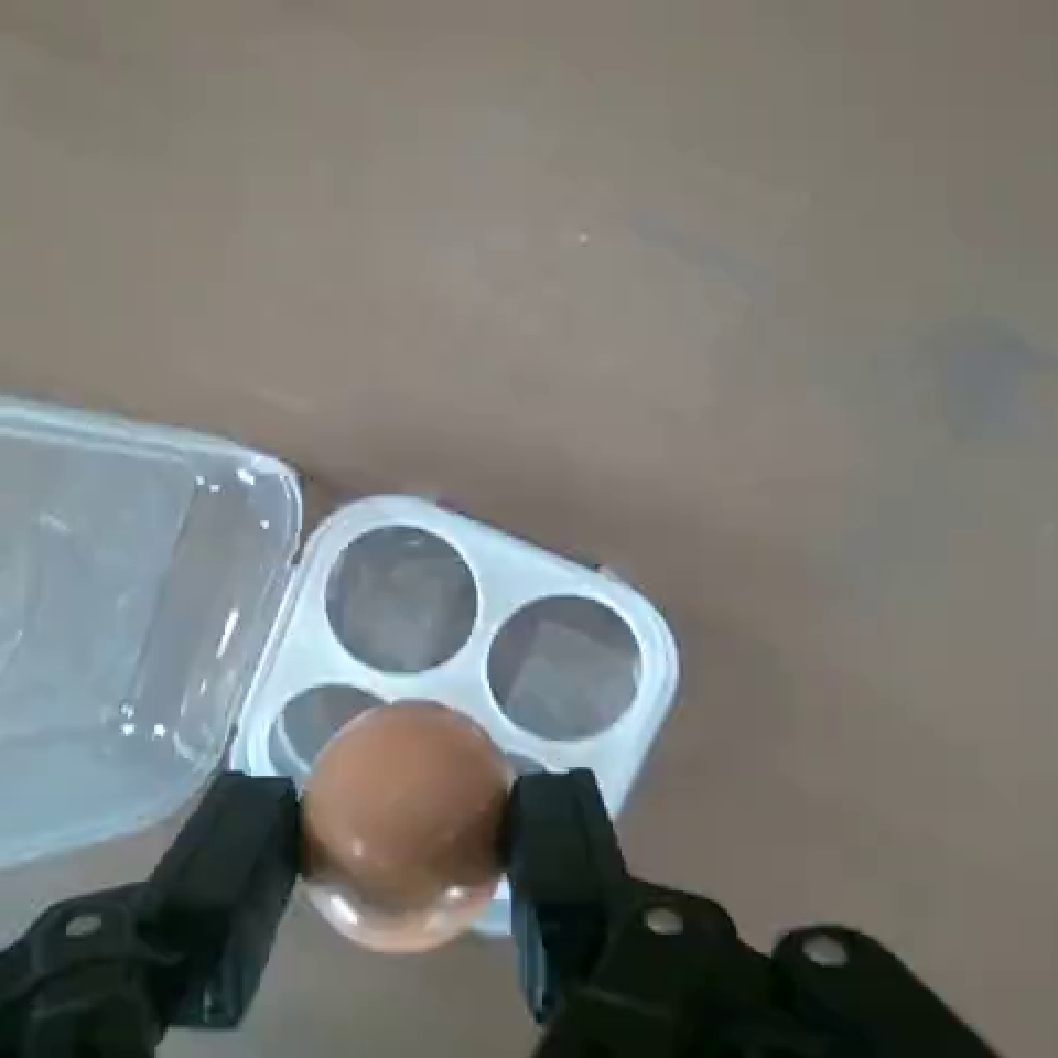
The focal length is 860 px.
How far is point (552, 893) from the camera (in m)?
0.103
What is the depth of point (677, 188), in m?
0.234
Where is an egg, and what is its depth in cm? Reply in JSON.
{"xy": [406, 787], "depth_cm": 12.7}
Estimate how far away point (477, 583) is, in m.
0.221
